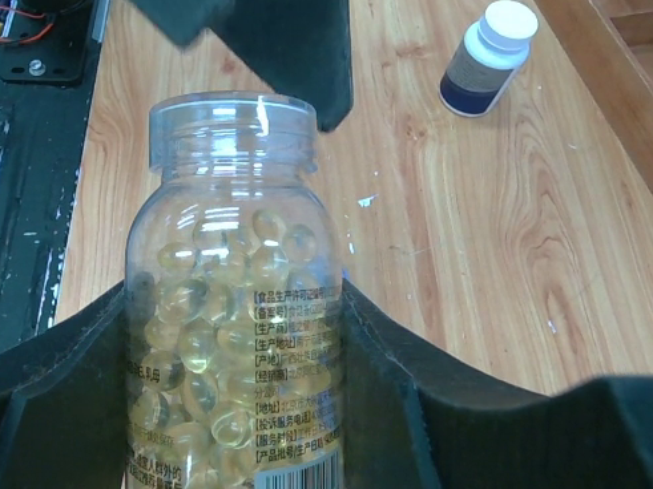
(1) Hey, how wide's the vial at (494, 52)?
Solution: Around 4.8 cm, I'd say.
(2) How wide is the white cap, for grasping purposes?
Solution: Somewhere near 3.7 cm.
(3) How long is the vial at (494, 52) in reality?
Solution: Probably 9.4 cm.
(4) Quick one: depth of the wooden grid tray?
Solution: It's about 51.0 cm away.
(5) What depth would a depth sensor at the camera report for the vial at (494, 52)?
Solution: Looks like 38.6 cm.
